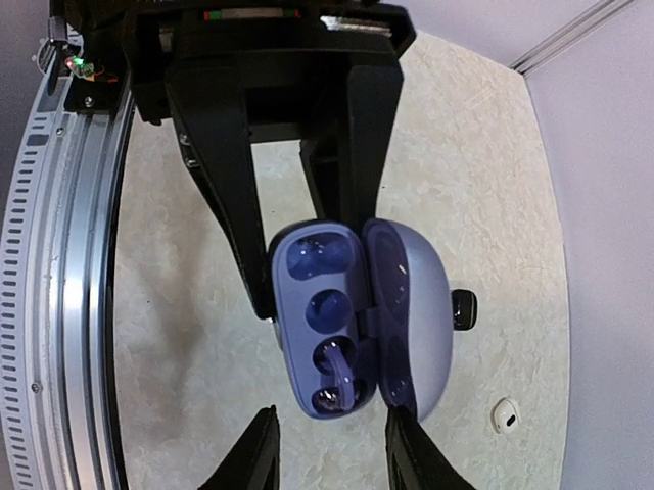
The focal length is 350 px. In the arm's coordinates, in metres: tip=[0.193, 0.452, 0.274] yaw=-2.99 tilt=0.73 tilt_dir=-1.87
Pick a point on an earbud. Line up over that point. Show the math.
Earbud: pixel (342, 381)
Going straight down, the gripper lands at: (326, 418)
Error right in the image: about 0.002 m
Error up in the image: about 0.014 m
Image right, in the arm's axes = (cos(yaw), sin(yaw)) = (cos(-2.99), sin(-2.99)) = (-0.989, -0.151)
Image up, in the arm's axes = (-sin(yaw), cos(yaw)) = (0.151, -0.989)
Move = error right * image right + error up * image up = 0.002 * (-0.989, -0.151) + 0.014 * (0.151, -0.989) = (0.000, -0.014) m
Target = tip + move = (0.193, 0.452) + (0.000, -0.014) = (0.193, 0.438) m
Distance to move = sqrt(0.000^2 + (-0.014)^2) = 0.014 m
Lined up before the move (within 0.02 m)? 0.014 < 0.02, so yes
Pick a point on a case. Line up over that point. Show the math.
Case: pixel (318, 307)
Going straight down, the gripper lands at: (326, 418)
Error right in the image: about -0.004 m
Error up in the image: about 0.035 m
Image right, in the arm's axes = (cos(yaw), sin(yaw)) = (cos(-2.99), sin(-2.99)) = (-0.989, -0.151)
Image up, in the arm's axes = (-sin(yaw), cos(yaw)) = (0.151, -0.989)
Move = error right * image right + error up * image up = -0.004 * (-0.989, -0.151) + 0.035 * (0.151, -0.989) = (0.009, -0.034) m
Target = tip + move = (0.193, 0.452) + (0.009, -0.034) = (0.202, 0.418) m
Distance to move = sqrt(0.009^2 + (-0.034)^2) = 0.035 m
Lined up before the move (within 0.02 m)? 0.035 >= 0.02, so no
